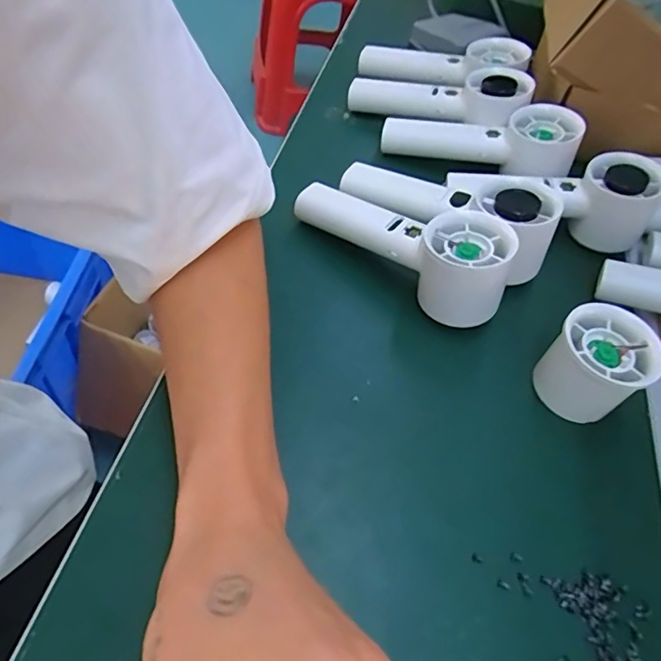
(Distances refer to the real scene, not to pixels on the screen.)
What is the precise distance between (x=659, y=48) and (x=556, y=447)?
0.281m

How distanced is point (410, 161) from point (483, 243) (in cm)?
16.2

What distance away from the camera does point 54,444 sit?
41.5cm

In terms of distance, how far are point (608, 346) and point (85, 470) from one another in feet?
1.310

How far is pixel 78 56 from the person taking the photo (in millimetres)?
183

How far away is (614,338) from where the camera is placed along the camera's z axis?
0.306 m

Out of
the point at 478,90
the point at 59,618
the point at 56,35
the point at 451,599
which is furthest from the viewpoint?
the point at 478,90

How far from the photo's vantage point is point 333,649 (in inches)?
6.16

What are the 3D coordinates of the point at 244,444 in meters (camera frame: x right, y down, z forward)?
(-0.037, 0.049, 0.225)

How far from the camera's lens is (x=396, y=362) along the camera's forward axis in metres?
0.342

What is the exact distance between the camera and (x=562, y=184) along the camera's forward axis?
398 mm

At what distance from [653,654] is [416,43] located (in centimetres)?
55.2

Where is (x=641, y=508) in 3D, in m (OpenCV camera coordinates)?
(0.174, 0.100, 0.293)

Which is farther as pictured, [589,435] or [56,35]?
[589,435]

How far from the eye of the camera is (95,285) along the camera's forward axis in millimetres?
845

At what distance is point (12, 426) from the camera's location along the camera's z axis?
1.307 feet

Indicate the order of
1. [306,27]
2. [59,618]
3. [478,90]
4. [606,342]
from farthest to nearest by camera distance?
[306,27]
[478,90]
[606,342]
[59,618]

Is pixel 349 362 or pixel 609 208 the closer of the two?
pixel 349 362

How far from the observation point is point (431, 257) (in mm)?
318

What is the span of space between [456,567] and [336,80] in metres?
0.438

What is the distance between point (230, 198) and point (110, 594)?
0.196 meters

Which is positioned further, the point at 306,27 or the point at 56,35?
the point at 306,27

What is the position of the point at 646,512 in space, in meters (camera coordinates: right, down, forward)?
(0.177, 0.101, 0.291)
